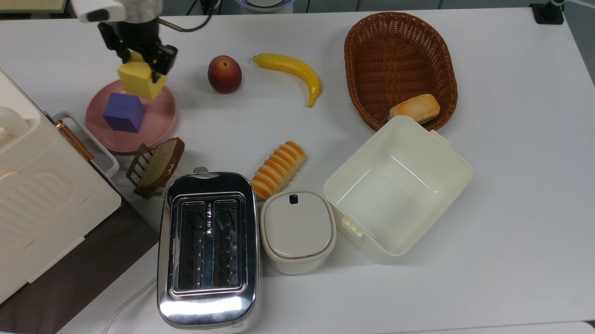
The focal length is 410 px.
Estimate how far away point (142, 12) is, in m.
0.625
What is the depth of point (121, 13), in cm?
61.5
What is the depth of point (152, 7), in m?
0.629
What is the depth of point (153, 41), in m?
0.704
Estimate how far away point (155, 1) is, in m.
0.627
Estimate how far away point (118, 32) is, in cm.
67.3
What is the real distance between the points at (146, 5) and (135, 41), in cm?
8.5
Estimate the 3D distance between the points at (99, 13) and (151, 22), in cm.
8.0
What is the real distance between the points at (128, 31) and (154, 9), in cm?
6.1
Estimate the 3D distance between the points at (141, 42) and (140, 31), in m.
0.026
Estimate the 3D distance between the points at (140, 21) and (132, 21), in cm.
1.2
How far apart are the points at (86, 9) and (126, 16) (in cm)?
5.4
